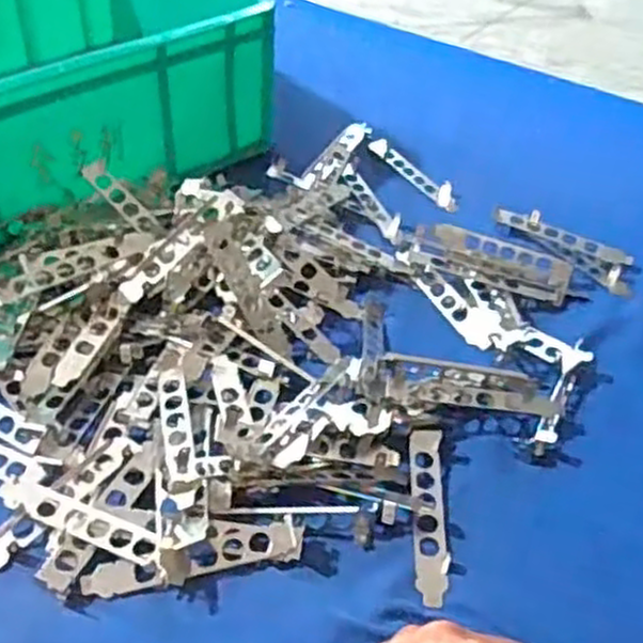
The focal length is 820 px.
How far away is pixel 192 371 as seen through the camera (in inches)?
22.39

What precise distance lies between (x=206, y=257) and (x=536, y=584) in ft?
1.075

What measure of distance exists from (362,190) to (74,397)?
333 millimetres

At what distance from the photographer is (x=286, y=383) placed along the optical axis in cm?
57.4

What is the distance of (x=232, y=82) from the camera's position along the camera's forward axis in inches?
29.36

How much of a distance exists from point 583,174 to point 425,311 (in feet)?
0.947

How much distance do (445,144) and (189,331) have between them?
0.394m

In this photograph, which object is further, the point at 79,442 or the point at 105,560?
the point at 79,442

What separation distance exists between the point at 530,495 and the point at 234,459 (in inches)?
7.36

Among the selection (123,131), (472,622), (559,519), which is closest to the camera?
(472,622)

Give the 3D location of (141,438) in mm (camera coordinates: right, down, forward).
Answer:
(-117, 76, 534)

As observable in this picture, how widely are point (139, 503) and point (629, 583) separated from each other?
0.290m

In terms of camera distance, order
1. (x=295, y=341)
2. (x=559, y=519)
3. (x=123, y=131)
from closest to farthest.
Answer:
(x=559, y=519) < (x=295, y=341) < (x=123, y=131)

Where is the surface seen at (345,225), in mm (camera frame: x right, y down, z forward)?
(21, -83, 719)

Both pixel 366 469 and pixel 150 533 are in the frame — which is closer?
pixel 150 533

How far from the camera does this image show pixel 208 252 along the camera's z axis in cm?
62.2

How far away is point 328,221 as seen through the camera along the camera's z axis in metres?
0.710

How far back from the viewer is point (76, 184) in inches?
26.91

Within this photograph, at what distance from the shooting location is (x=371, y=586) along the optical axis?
466 millimetres

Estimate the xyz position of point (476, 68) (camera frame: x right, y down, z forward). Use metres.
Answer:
(0.204, -0.331, 1.078)

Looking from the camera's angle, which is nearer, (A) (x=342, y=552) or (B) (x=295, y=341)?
(A) (x=342, y=552)

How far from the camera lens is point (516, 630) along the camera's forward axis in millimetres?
450

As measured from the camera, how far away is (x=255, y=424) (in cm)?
54.3
